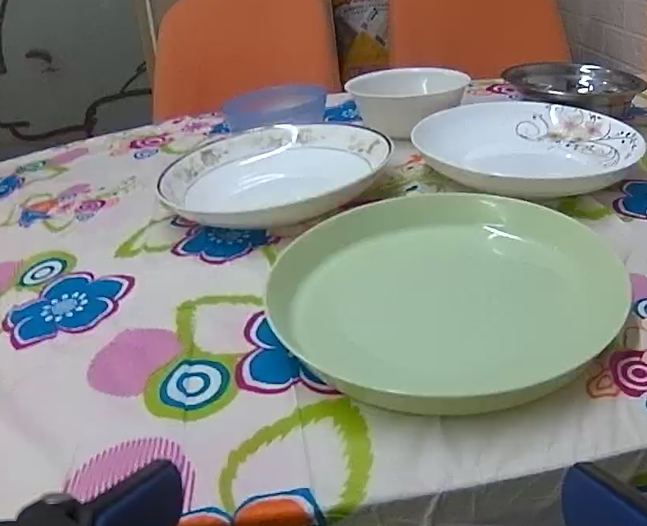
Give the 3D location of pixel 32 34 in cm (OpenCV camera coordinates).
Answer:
(-87.3, -69.2, 150.0)

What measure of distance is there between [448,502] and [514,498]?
1.05 inches

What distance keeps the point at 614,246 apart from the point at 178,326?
10.15 inches

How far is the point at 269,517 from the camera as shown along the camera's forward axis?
197 mm

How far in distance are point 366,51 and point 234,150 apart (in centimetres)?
102.2

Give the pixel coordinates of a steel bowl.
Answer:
(575, 85)

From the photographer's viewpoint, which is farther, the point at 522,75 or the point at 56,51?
the point at 56,51

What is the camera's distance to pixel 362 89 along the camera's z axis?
1.819 feet

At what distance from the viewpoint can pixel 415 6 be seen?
3.493ft

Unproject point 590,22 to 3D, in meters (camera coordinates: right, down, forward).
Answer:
(0.610, -0.585, 1.197)

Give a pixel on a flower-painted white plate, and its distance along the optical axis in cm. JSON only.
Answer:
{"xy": [527, 149], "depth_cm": 46.7}

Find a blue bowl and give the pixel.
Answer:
(274, 106)

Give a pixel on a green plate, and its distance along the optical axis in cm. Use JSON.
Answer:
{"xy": [449, 305], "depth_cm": 29.3}

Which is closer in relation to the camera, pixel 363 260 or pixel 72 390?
pixel 72 390

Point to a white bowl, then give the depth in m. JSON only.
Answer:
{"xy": [406, 98], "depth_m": 0.481}

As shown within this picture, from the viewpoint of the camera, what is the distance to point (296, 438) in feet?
0.75

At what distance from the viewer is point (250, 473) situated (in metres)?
0.21

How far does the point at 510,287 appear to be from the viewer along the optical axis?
301 mm

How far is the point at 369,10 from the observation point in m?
1.38

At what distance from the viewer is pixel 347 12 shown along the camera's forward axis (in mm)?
1383

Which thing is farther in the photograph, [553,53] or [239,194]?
[553,53]

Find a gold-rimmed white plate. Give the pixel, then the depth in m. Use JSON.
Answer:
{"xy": [274, 175], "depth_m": 0.470}

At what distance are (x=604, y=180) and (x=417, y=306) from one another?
0.532ft
